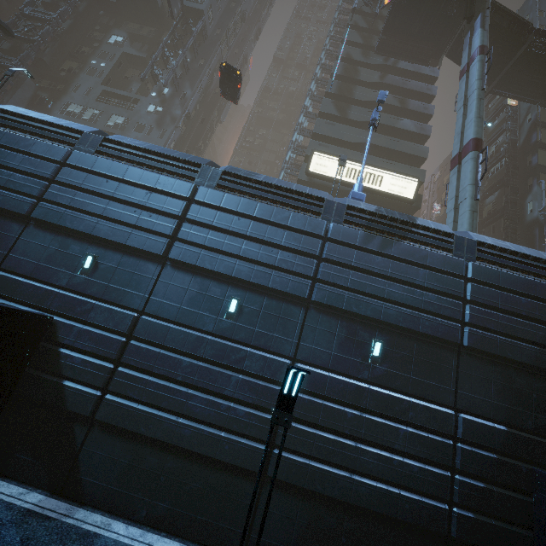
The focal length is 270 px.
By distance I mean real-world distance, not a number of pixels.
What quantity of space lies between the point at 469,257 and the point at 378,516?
34.4 feet

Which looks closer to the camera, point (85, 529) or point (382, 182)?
point (85, 529)

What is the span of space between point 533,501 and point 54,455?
15.5m

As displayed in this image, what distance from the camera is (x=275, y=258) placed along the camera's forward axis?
1107 cm

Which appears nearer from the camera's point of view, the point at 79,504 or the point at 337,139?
the point at 79,504

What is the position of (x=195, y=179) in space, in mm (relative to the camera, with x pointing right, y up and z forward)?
(-3559, 4307, 12586)

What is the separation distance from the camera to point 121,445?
8992 millimetres

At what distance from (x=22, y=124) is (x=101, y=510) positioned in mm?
17021

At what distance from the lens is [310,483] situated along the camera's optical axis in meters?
8.73

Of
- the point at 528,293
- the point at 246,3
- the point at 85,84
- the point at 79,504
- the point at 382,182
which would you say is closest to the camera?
the point at 79,504

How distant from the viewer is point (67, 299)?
1020cm

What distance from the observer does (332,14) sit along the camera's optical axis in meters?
76.9

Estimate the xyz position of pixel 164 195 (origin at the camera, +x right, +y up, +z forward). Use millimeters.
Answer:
(-4691, 3330, 11773)

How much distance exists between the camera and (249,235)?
11352 mm

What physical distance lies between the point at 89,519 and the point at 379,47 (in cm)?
4232

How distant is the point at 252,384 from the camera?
9562 millimetres

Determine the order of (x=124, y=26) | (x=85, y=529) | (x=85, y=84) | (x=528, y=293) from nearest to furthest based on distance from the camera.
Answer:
(x=85, y=529)
(x=528, y=293)
(x=85, y=84)
(x=124, y=26)

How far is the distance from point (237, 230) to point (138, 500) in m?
9.72

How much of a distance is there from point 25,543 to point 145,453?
3038 mm

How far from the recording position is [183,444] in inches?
350

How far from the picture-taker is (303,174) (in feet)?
86.6

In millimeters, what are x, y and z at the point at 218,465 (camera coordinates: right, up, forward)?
(-1775, -6304, 8945)
